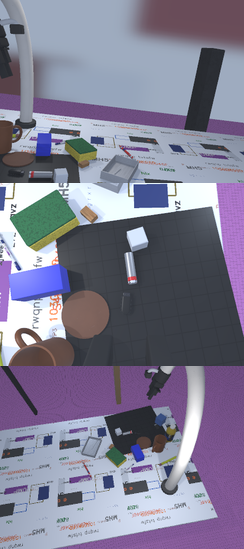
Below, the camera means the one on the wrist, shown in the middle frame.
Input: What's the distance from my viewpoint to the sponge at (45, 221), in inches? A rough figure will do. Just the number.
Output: 16
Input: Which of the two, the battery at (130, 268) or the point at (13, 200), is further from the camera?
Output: point at (13, 200)
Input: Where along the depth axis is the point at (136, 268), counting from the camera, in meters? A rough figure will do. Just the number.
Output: 0.41
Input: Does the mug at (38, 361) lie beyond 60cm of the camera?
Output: No.
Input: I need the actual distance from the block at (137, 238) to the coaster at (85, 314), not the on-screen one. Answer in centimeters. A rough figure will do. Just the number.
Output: 18
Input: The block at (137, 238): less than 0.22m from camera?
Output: No.
